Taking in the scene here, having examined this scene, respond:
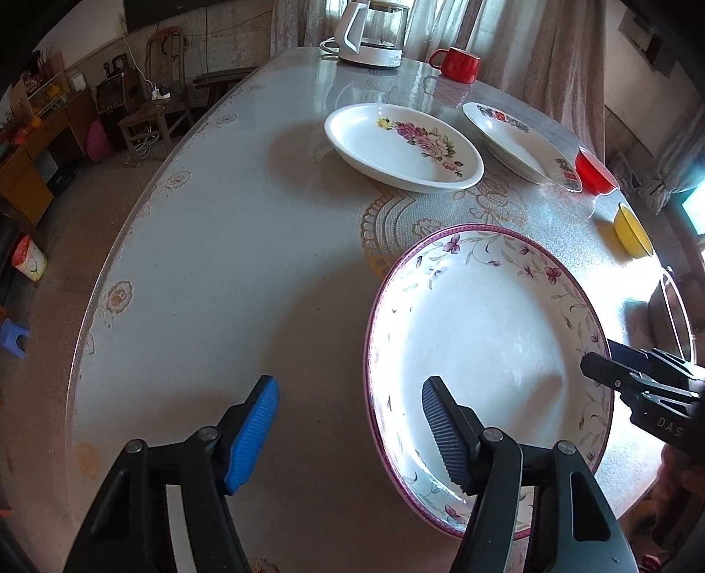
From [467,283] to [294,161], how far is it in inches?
6.99

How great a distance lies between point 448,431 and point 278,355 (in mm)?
97

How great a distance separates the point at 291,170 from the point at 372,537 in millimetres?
268

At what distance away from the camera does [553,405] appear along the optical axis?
143 millimetres

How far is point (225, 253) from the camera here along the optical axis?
16.5 centimetres

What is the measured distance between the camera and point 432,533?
10.8 cm

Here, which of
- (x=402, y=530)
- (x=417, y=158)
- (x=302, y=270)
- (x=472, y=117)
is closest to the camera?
(x=402, y=530)

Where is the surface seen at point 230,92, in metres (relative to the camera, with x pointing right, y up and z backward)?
(-0.184, 0.330, -0.286)

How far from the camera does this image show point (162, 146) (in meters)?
1.380

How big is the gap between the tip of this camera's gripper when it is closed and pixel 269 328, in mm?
54

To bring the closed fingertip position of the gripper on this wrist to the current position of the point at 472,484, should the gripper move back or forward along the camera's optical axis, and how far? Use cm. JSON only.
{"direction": "back", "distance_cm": 7.1}

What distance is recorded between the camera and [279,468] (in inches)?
4.63

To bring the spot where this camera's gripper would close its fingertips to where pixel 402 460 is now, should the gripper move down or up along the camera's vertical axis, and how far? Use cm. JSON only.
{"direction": "down", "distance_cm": 3.8}

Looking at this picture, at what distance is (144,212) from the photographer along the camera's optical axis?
0.568ft

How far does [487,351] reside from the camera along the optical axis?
15.4cm

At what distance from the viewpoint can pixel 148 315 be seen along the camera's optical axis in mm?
140

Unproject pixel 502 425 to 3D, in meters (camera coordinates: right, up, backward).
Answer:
(0.093, -0.072, -0.135)

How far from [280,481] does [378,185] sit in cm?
22.2

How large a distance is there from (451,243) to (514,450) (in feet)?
0.450

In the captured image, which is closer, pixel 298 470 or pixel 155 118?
pixel 298 470

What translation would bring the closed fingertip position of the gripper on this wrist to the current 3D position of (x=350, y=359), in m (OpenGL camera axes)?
(0.000, 0.007, -0.017)

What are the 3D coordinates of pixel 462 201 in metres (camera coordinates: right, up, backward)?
(0.102, 0.097, -0.218)

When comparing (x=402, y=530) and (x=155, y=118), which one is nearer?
(x=402, y=530)

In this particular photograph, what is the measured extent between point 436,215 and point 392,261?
0.218 ft

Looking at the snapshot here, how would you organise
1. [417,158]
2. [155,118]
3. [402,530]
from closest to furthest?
[402,530]
[417,158]
[155,118]

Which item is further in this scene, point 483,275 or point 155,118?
point 155,118

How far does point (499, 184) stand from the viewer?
0.808 ft
